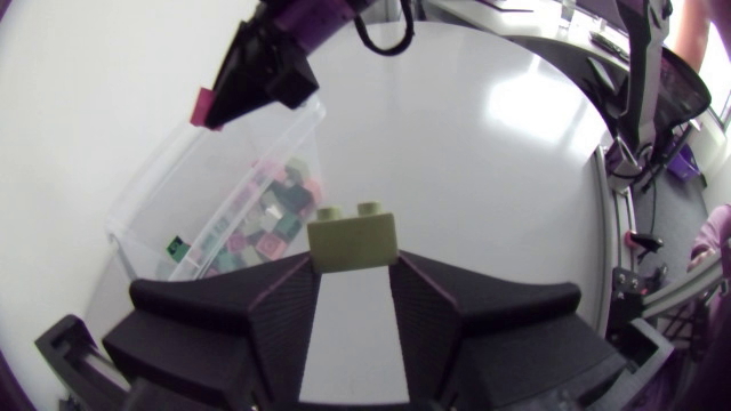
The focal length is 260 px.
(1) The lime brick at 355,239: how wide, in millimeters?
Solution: 21
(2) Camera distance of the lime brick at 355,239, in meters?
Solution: 0.096
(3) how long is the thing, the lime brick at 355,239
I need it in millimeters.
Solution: 33
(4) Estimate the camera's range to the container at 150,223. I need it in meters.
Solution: 0.264
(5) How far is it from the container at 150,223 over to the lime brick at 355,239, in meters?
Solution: 0.322
